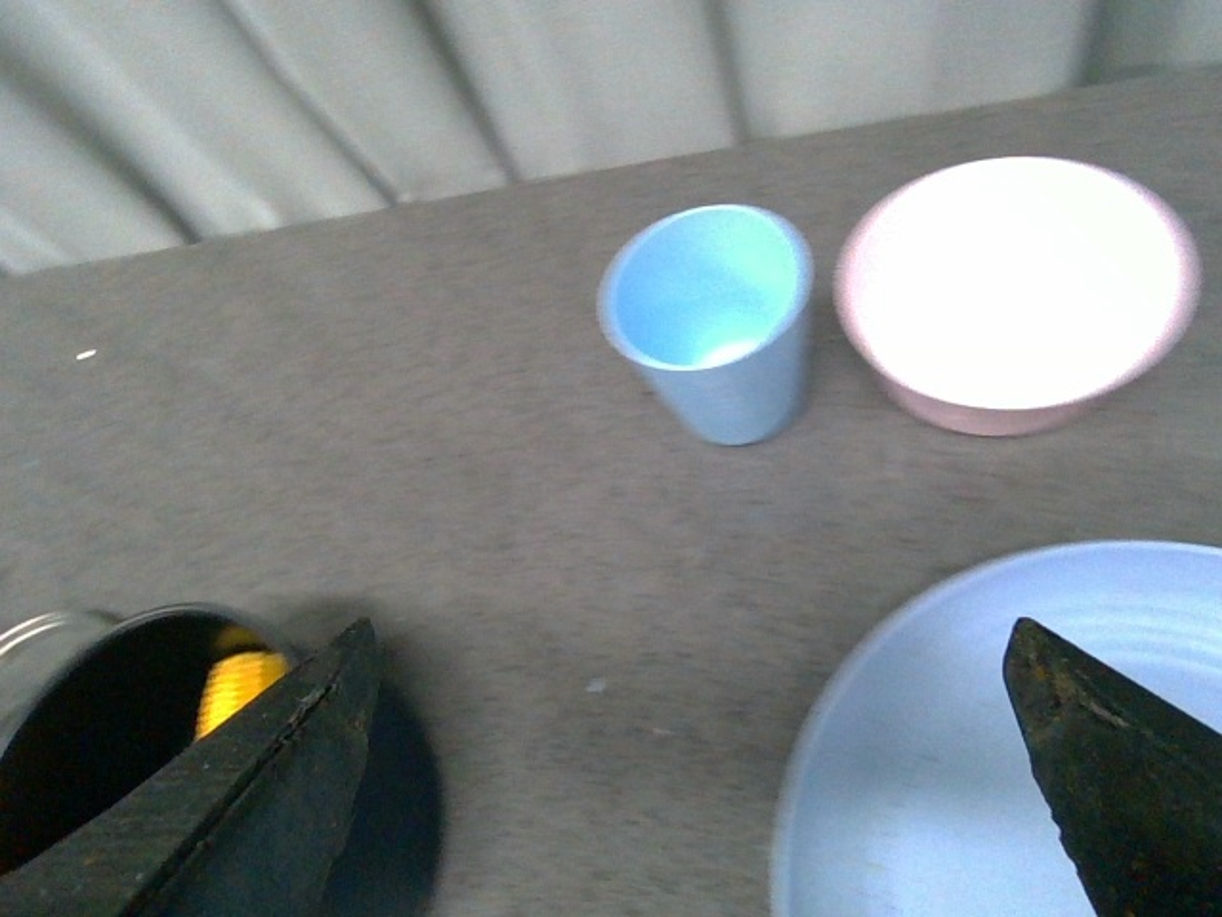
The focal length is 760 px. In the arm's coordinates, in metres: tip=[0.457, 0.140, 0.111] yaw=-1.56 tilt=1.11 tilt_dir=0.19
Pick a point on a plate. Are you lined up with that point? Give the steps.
Plate: at (913, 812)
Where the gripper would land if it went straight down: (819, 819)
Error right in the picture ≈ 0.031 m
Error up in the picture ≈ 0.002 m
Picture right, in the arm's axes = (cos(yaw), sin(yaw)) = (cos(-1.56), sin(-1.56)) = (0.011, -1.000)
Picture up, in the arm's axes = (-sin(yaw), cos(yaw)) = (1.000, 0.011)
Move = error right * picture right + error up * picture up = 0.031 * (0.011, -1.000) + 0.002 * (1.000, 0.011) = (0.002, -0.031) m
Target = tip + move = (0.457, 0.140) + (0.002, -0.031) = (0.459, 0.109) m
Distance to move = sqrt(0.002^2 + (-0.031)^2) = 0.031 m
Lined up (within 0.02 m)? 0.031 >= 0.02, so no
